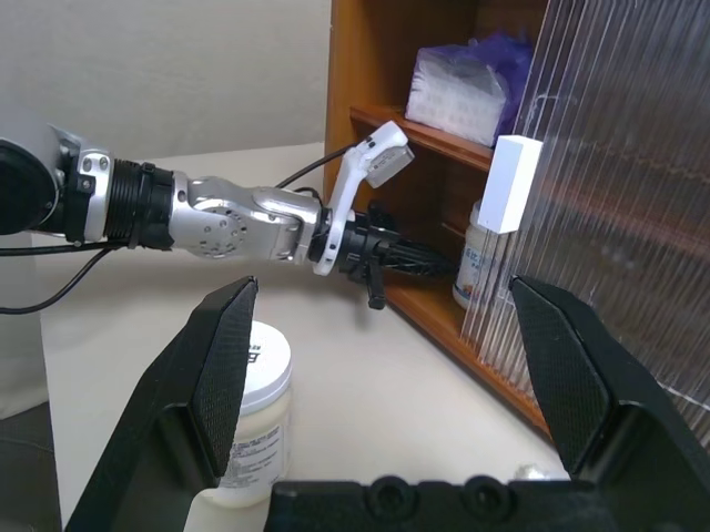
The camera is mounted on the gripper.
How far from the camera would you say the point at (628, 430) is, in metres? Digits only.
0.066
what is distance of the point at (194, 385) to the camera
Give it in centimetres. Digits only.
6.9
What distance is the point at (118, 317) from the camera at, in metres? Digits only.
0.363
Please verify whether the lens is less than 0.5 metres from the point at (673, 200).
yes
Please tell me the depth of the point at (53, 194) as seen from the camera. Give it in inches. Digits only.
9.7
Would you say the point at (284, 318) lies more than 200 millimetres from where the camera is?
yes
